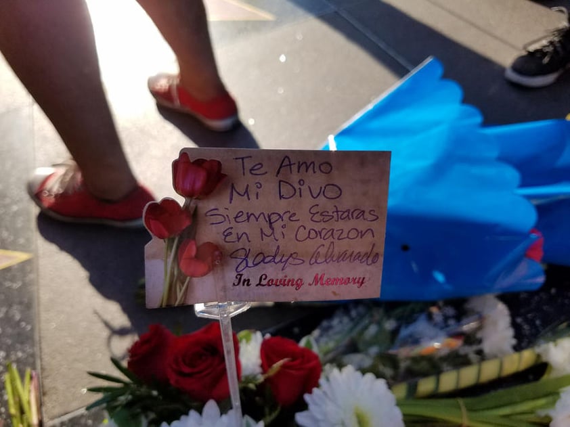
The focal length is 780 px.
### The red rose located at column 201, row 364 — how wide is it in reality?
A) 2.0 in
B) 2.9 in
A

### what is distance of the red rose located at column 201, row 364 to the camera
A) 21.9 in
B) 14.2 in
A

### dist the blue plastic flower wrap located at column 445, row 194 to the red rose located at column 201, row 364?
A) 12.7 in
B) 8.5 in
A

